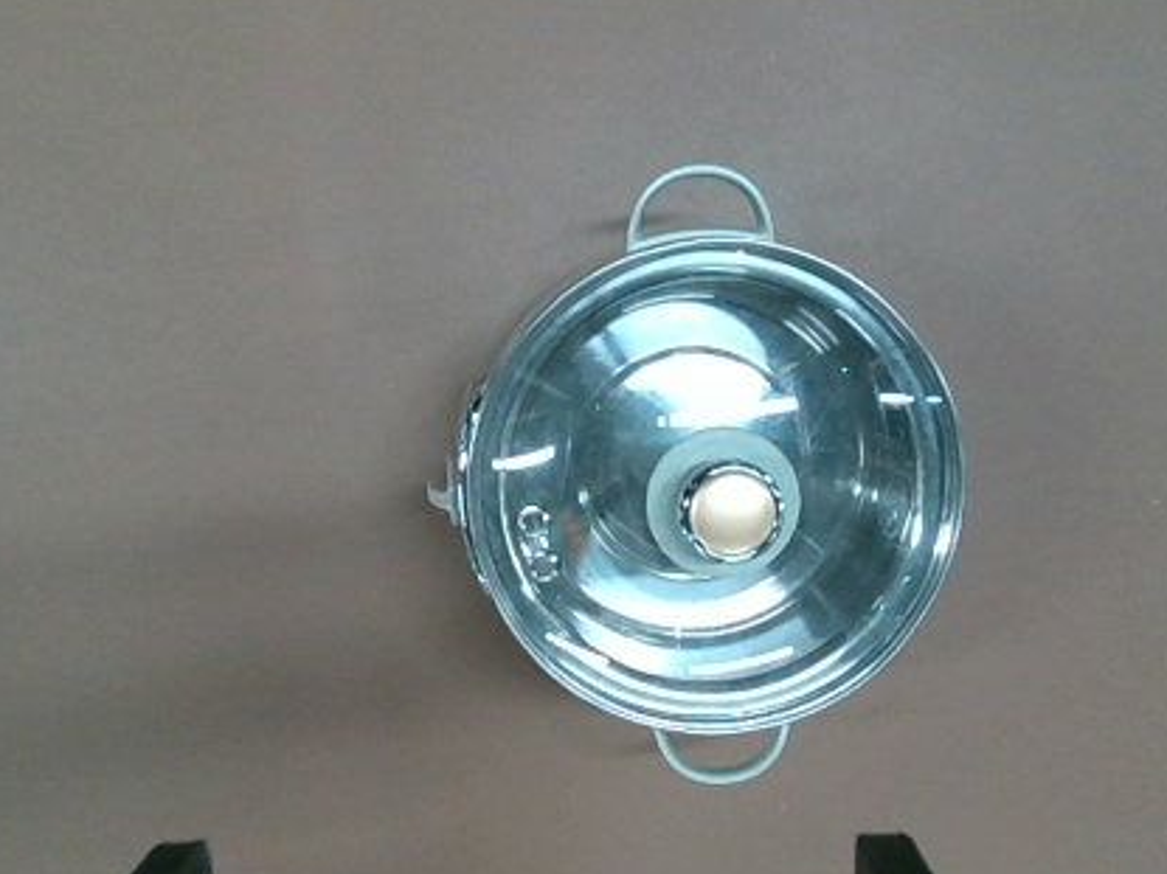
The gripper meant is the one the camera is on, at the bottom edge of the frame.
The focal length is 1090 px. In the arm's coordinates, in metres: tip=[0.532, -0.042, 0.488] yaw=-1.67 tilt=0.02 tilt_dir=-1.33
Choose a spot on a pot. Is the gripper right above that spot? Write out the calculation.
Pot: at (704, 490)
Where the gripper would land: (569, 481)
Offset right in the picture ≈ 0.060 m
Offset up in the picture ≈ 0.011 m
Picture right, in the arm's axes = (cos(yaw), sin(yaw)) = (cos(-1.67), sin(-1.67)) = (-0.099, -0.995)
Picture up, in the arm's axes = (-sin(yaw), cos(yaw)) = (0.995, -0.099)
Move = offset right × picture right + offset up × picture up = 0.060 × (-0.099, -0.995) + 0.011 × (0.995, -0.099) = (0.005, -0.061) m
Goal = tip + move = (0.532, -0.042) + (0.005, -0.061) = (0.537, -0.103) m
Distance to move = √(0.005² + (-0.061)²) = 0.061 m
Lined up (within 0.02 m)? 0.061 ≥ 0.02, so no
